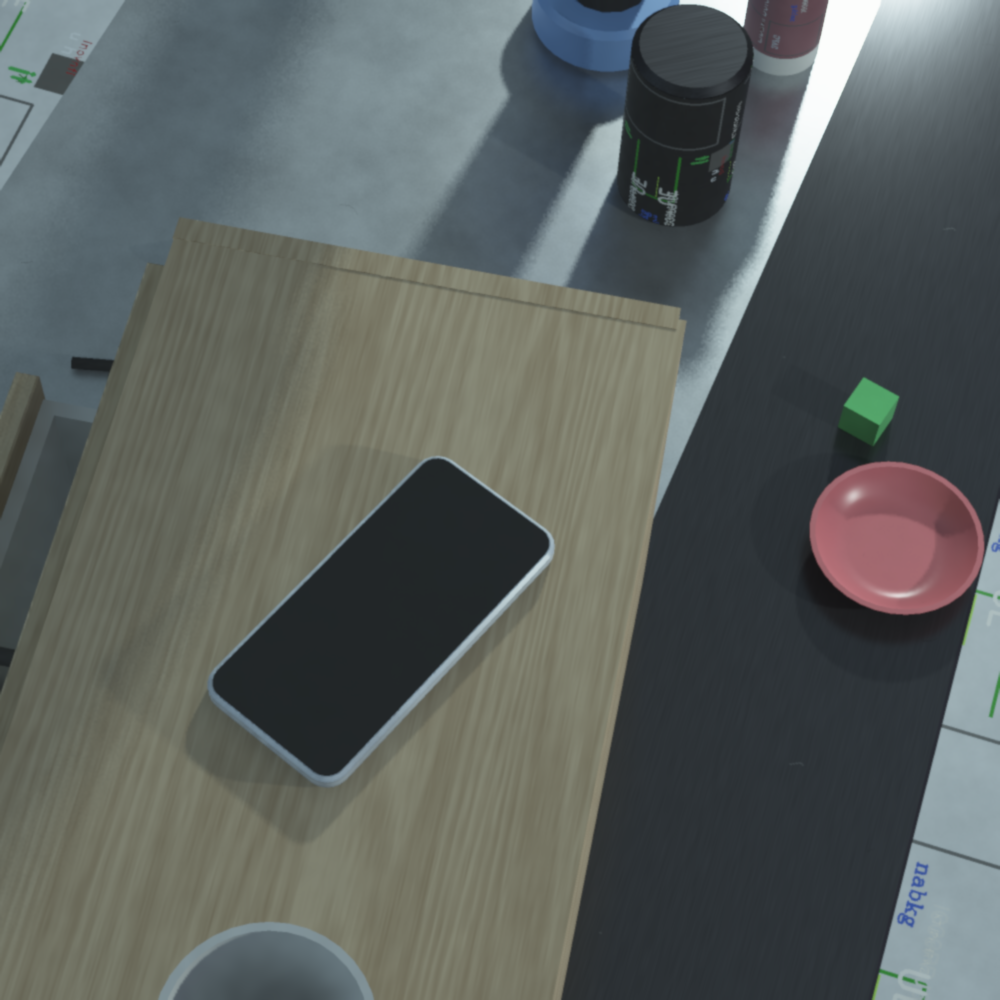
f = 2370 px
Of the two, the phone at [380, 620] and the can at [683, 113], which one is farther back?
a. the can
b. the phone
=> a
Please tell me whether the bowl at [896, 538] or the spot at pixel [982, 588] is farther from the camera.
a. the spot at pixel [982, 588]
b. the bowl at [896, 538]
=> a
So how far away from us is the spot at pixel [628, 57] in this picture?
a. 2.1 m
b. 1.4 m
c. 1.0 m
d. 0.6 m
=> b
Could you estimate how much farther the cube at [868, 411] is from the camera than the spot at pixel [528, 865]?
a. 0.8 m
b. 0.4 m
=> b
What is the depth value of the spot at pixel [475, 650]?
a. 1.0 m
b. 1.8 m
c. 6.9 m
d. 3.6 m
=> a
